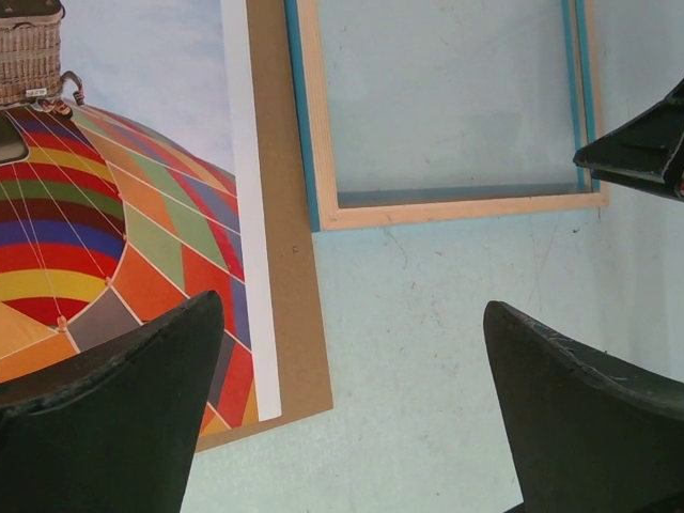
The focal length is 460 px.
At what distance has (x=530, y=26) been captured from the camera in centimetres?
44.1

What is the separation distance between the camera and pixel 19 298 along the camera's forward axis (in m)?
0.242

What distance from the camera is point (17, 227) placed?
242 mm

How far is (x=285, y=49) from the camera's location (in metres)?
0.315

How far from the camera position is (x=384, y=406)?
13.84 inches

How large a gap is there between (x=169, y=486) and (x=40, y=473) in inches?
2.02

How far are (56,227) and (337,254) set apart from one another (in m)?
0.173

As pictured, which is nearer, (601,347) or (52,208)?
(52,208)

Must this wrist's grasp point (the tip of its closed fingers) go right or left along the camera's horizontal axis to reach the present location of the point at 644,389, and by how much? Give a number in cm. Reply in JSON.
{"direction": "right", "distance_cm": 4.8}

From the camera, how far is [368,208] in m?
0.324

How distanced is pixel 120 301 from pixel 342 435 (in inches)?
7.04

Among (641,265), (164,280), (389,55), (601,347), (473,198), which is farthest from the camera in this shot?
(641,265)

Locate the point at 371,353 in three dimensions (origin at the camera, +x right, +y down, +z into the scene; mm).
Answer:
(22, 73, 347)

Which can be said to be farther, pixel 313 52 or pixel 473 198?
pixel 473 198

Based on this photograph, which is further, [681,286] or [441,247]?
[681,286]

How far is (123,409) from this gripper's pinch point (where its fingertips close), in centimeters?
7.5

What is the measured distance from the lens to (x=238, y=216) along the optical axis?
0.975ft

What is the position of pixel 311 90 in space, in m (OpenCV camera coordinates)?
(-0.020, -0.111, 0.307)

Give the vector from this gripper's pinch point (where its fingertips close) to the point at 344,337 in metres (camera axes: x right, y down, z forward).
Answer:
(-0.001, 0.041, 0.187)

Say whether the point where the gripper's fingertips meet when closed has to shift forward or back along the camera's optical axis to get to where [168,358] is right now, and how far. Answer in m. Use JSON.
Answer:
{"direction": "back", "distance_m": 0.037}

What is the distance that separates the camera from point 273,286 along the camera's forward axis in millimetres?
306

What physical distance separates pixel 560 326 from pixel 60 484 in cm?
46.7

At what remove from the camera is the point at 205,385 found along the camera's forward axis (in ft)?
0.458

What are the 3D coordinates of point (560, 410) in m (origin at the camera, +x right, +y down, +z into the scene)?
(0.044, 0.031, 0.091)

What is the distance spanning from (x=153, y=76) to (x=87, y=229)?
98 millimetres

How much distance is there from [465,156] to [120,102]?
0.881ft

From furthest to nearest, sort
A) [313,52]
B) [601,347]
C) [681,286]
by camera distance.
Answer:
[681,286] → [601,347] → [313,52]
